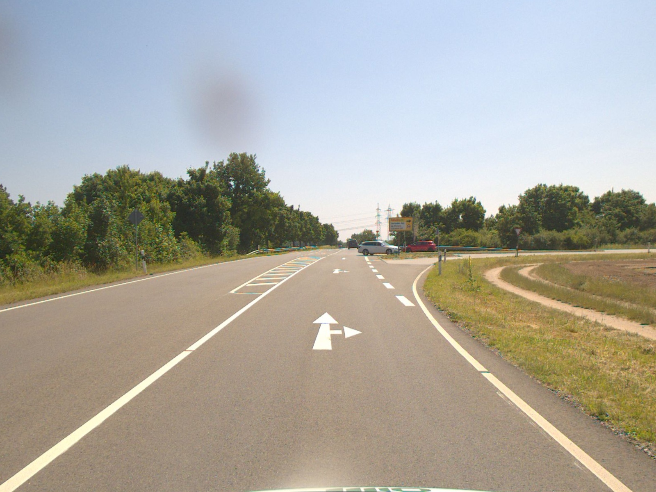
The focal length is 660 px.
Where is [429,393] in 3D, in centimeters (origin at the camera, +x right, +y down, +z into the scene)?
(103, 144, 674)

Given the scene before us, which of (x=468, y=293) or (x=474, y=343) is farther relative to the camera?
(x=468, y=293)

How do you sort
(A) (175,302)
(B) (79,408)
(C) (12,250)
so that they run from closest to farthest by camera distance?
(B) (79,408) → (A) (175,302) → (C) (12,250)

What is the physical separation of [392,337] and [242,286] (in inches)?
461

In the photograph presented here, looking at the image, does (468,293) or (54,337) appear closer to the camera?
(54,337)

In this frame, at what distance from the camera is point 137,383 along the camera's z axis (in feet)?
23.4

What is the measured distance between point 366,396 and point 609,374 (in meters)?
3.27

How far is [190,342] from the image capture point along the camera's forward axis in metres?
9.79

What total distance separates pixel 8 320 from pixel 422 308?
8.58 metres

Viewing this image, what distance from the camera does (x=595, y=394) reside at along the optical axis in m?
6.95

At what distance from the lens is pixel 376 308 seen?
49.8 ft

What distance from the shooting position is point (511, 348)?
9642mm

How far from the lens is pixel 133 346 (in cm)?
944

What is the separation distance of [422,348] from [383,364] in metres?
1.25

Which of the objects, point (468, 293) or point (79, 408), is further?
point (468, 293)

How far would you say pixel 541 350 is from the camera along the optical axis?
9.58m

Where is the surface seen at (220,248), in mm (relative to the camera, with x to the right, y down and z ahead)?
(-10995, 278, 67987)

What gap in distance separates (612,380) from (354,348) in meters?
3.49

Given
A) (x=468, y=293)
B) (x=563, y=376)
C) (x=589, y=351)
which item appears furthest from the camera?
(x=468, y=293)

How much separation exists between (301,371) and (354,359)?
1.06 metres

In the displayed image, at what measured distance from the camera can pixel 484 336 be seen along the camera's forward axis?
11006 mm

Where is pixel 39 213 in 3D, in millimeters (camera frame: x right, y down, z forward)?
(-12970, -1374, 30030)

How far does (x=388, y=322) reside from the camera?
41.4ft
